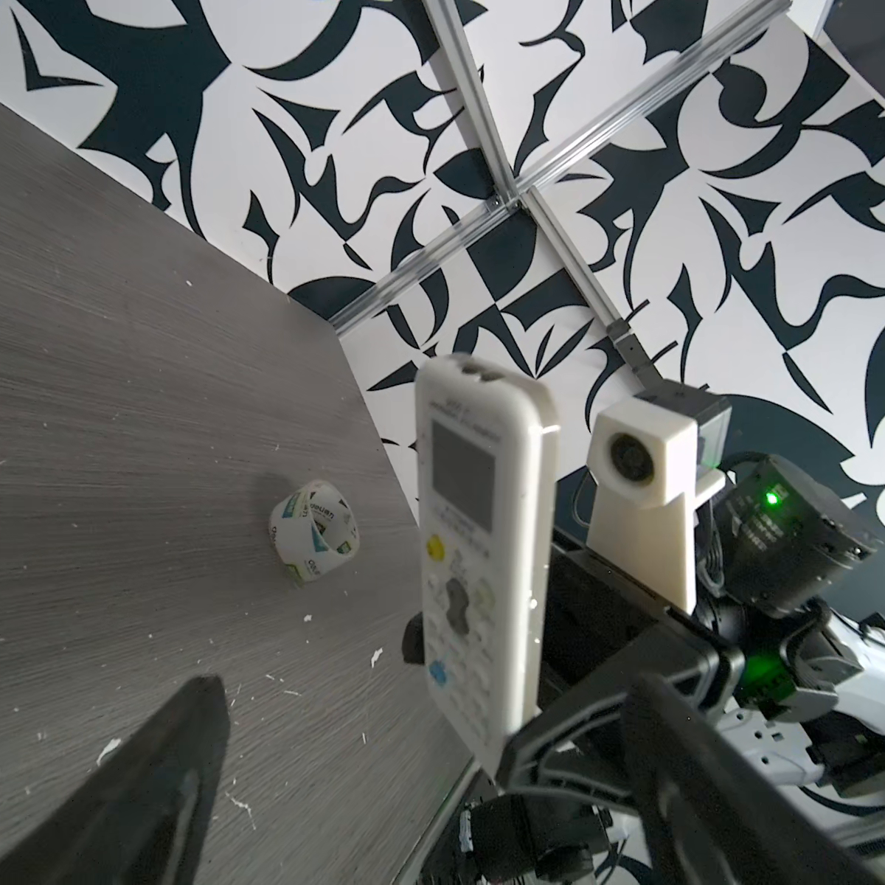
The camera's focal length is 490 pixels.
In a swap of the remote control and the tape roll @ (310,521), is the remote control's trip across the image toward the right or left?
left

When passing the remote control over to the tape roll, does the object travel rightward in the photo?
no

